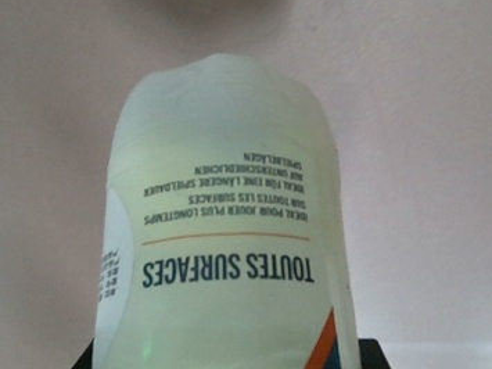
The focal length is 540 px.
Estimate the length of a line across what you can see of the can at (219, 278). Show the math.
Physical size ≈ 6.3 cm
Endpoints: (100, 278), (347, 278)
Size in the image = 347 - 100 = 247 px
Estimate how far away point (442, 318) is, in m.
0.455
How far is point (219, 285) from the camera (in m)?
0.120
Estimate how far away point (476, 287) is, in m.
0.410
